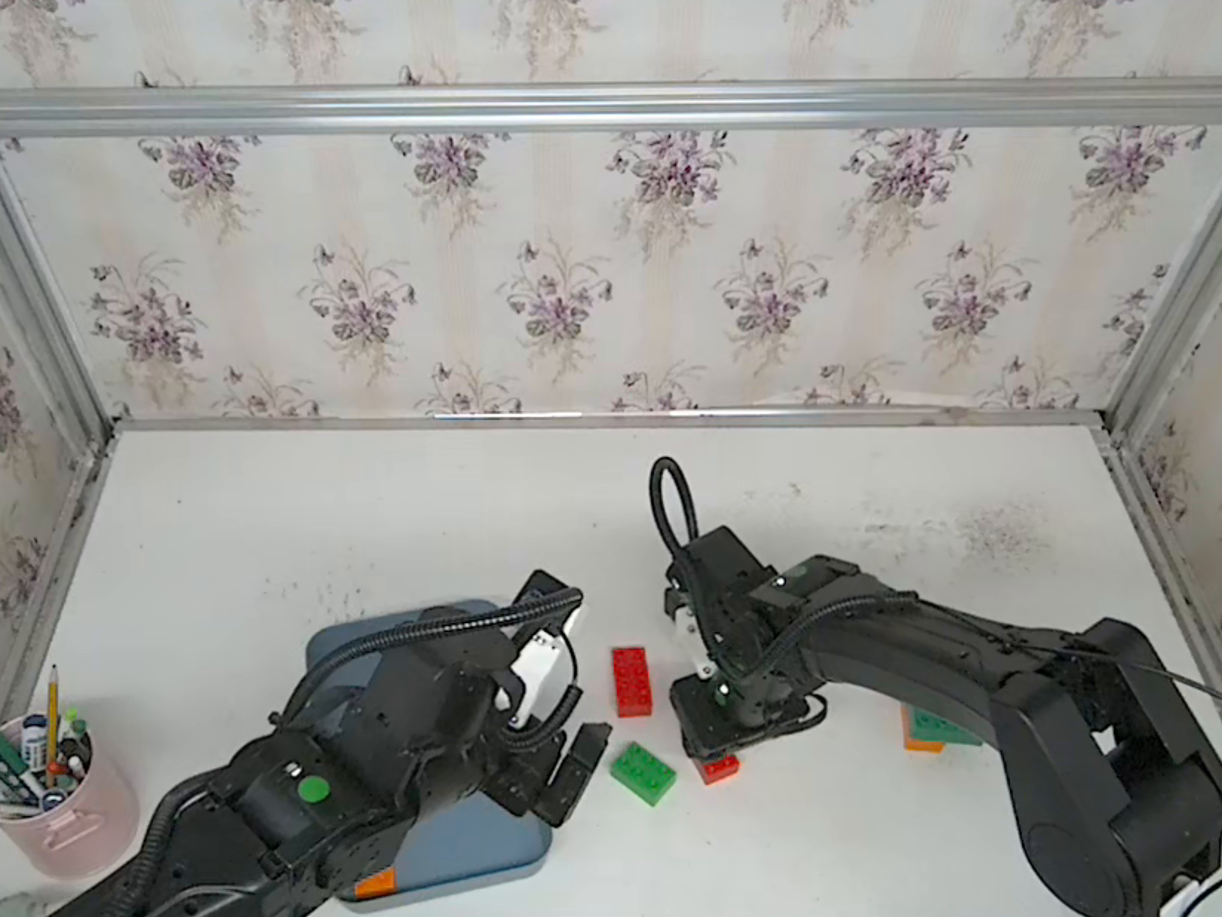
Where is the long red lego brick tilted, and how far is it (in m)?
(632, 675), 1.007 m
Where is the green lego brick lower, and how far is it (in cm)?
(636, 769), 94.4 cm
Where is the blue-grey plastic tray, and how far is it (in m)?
(463, 839), 0.911 m
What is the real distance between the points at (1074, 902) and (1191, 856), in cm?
6.2
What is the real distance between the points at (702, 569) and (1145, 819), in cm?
35.5
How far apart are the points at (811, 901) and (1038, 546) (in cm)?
47.0
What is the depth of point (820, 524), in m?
1.15
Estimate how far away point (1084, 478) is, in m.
1.21
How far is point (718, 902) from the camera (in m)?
0.89
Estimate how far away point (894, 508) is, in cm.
116.4
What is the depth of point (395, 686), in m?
0.56
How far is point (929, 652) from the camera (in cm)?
61.1
